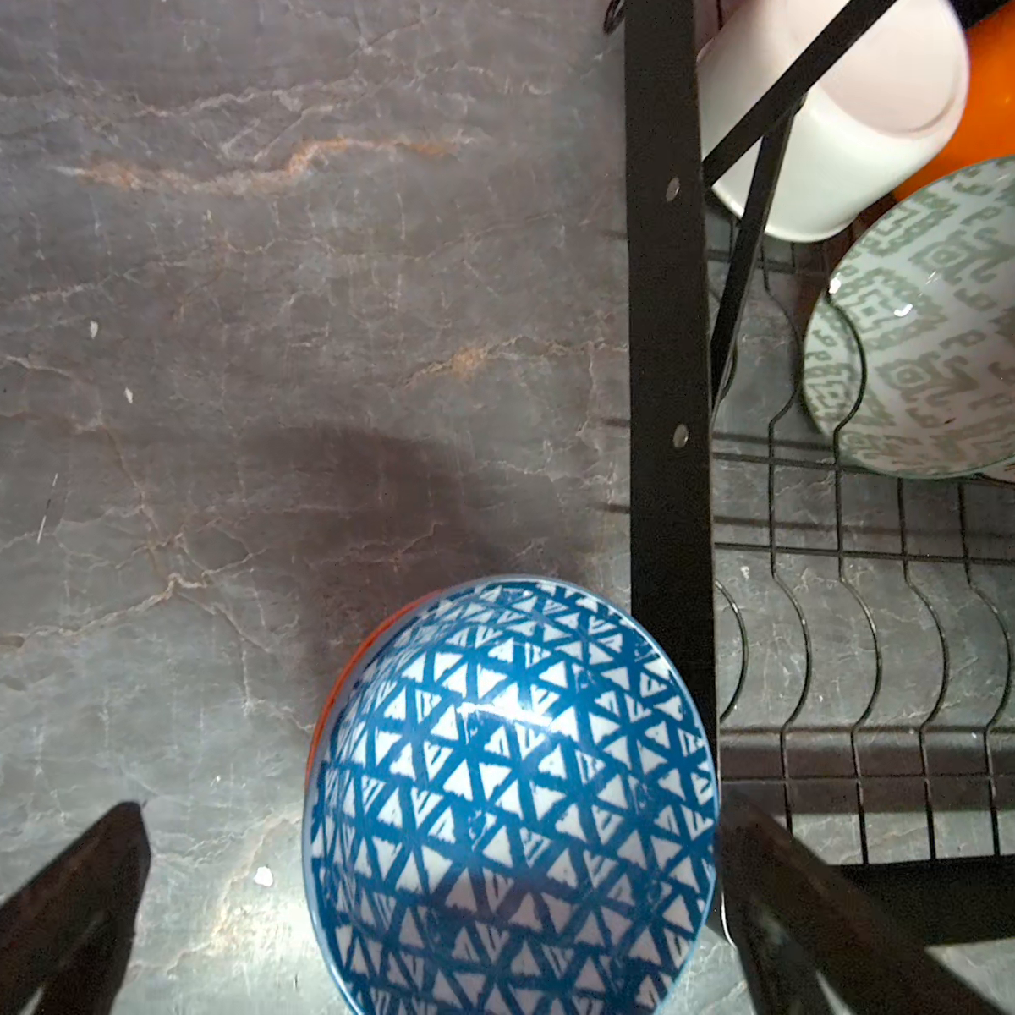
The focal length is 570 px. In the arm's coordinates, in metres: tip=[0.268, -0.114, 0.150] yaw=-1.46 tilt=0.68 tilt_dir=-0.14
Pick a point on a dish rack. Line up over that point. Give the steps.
Dish rack: at (666, 439)
Spot straight below the gripper: (371, 738)
Offset right in the image ≈ 0.111 m
Offset up in the image ≈ 0.096 m
Image right, in the arm's axes = (cos(yaw), sin(yaw)) = (cos(-1.46), sin(-1.46)) = (0.111, -0.994)
Image up, in the arm's axes = (-sin(yaw), cos(yaw)) = (0.994, 0.111)
Move = offset right × image right + offset up × image up = 0.111 × (0.111, -0.994) + 0.096 × (0.994, 0.111) = (0.108, -0.100) m
Target = tip + move = (0.268, -0.114) + (0.108, -0.100) = (0.376, -0.214) m
Length of the move = √(0.108² + (-0.100)²) = 0.147 m
Lined up already (within 0.02 m)? 0.147 ≥ 0.02, so no
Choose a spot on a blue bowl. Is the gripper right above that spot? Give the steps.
Blue bowl: at (512, 792)
Spot straight below the gripper: (371, 738)
Offset right in the image ≈ 0.051 m
Offset up in the image ≈ -0.021 m
Image right, in the arm's axes = (cos(yaw), sin(yaw)) = (cos(-1.46), sin(-1.46)) = (0.111, -0.994)
Image up, in the arm's axes = (-sin(yaw), cos(yaw)) = (0.994, 0.111)
Move = offset right × image right + offset up × image up = 0.051 × (0.111, -0.994) + (-0.021) × (0.994, 0.111) = (-0.015, -0.053) m
Target = tip + move = (0.268, -0.114) + (-0.015, -0.053) = (0.253, -0.167) m
Length of the move = √((-0.015)² + (-0.053)²) = 0.055 m
Lined up (within 0.02 m)? 0.055 ≥ 0.02, so no
